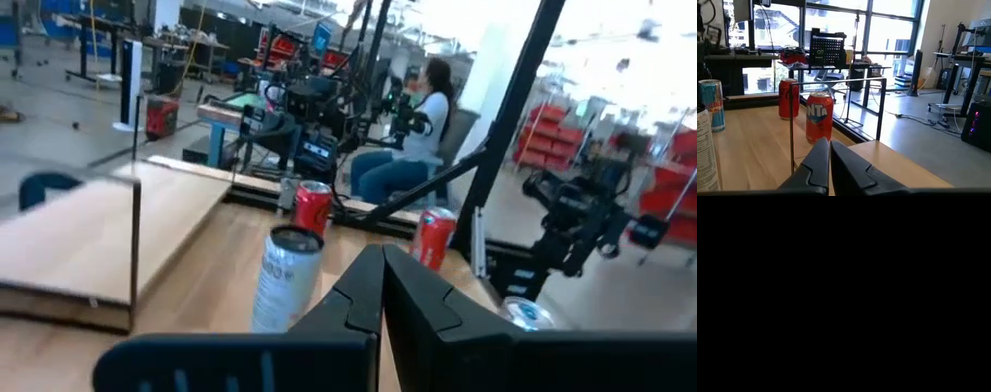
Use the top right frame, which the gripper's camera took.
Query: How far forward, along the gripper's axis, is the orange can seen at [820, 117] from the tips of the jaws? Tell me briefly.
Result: 35.0 centimeters along the approach axis.
